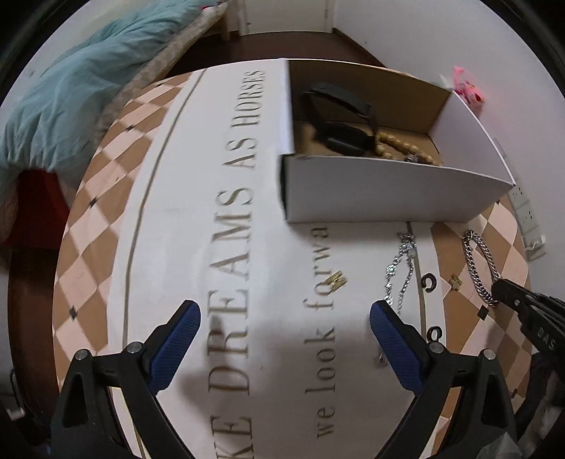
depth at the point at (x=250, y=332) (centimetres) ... 12.8
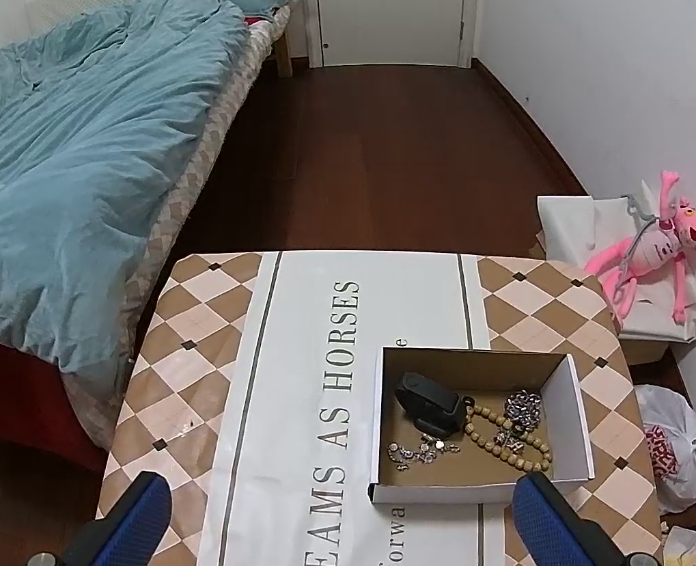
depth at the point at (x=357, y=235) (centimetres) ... 122.7
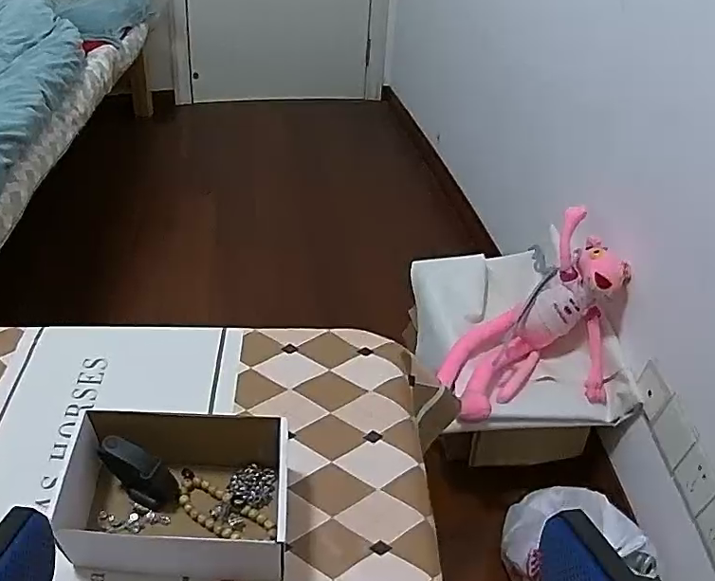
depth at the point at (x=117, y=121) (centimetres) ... 231.9
